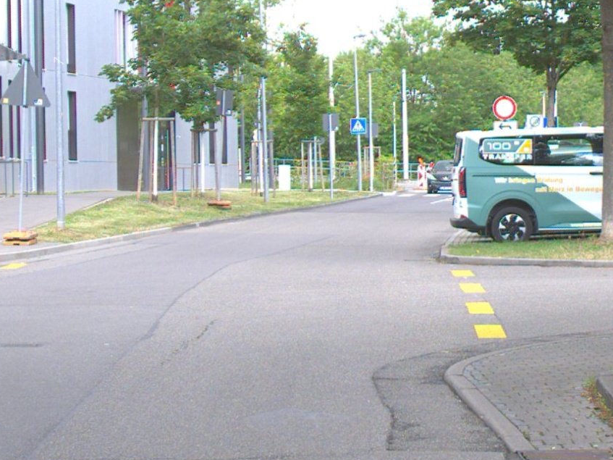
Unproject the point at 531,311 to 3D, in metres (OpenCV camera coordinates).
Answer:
(2.22, 0.80, 24.52)

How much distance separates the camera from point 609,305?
2506cm

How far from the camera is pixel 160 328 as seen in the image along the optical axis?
2260cm

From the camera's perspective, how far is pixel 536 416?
579 inches

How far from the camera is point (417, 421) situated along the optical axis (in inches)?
581

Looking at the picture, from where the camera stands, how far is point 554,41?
6116 centimetres

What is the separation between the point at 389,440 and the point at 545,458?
1120mm

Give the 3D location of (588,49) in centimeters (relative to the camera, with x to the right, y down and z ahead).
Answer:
(694, -441, 6103)

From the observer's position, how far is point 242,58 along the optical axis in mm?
57733

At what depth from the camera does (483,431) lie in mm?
14208

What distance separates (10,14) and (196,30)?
11156 mm

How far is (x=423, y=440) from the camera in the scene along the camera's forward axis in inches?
541

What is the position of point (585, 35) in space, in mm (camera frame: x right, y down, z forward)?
(6995, -4838, 61984)

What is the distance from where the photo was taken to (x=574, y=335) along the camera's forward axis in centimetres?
2145

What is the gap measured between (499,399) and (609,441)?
229cm
